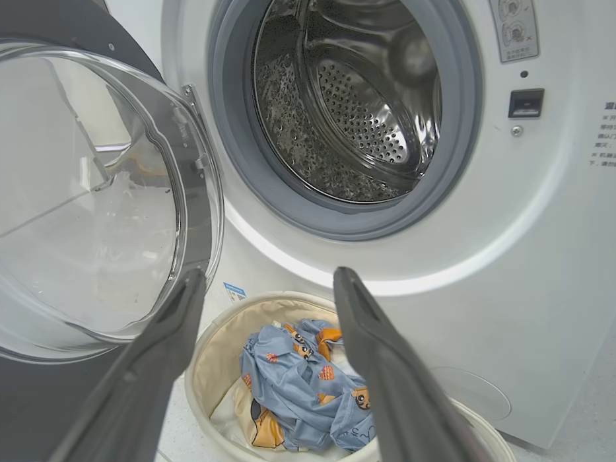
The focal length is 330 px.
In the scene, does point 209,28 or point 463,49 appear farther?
point 209,28

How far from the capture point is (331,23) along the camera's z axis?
0.587m

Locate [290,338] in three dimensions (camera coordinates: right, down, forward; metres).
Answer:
(-0.022, 0.136, 0.413)

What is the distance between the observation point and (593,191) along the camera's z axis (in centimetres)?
25.1

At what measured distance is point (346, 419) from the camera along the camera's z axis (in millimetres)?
347

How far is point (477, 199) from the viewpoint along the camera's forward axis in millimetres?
319

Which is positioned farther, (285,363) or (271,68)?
(271,68)

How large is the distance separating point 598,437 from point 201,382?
530 millimetres

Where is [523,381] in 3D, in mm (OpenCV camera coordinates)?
(238, 168, 384)

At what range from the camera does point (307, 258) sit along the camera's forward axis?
0.497 meters

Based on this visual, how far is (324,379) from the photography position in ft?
1.267

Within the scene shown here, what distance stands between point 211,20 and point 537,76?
12.60 inches

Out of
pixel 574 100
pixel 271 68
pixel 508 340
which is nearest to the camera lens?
pixel 574 100

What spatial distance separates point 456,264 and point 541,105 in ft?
0.550

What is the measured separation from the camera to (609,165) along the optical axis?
238 mm

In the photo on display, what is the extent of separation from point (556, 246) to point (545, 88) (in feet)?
0.411

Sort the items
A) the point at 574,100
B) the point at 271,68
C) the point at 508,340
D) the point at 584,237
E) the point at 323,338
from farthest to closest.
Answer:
the point at 271,68, the point at 323,338, the point at 508,340, the point at 584,237, the point at 574,100

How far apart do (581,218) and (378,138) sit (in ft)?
1.544

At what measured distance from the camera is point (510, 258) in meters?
0.312

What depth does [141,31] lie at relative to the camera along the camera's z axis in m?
0.393

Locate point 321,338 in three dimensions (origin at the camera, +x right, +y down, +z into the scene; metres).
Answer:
(0.017, 0.146, 0.446)

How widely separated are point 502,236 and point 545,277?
48 millimetres

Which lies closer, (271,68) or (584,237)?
(584,237)
